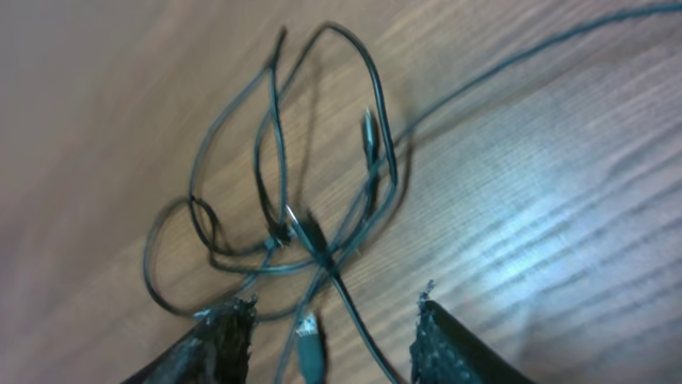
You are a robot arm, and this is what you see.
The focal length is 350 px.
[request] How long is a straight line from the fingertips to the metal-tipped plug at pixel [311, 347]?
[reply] 0.134 m.
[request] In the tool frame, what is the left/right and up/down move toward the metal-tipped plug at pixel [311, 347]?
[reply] Left: 0.017 m and down: 0.105 m.
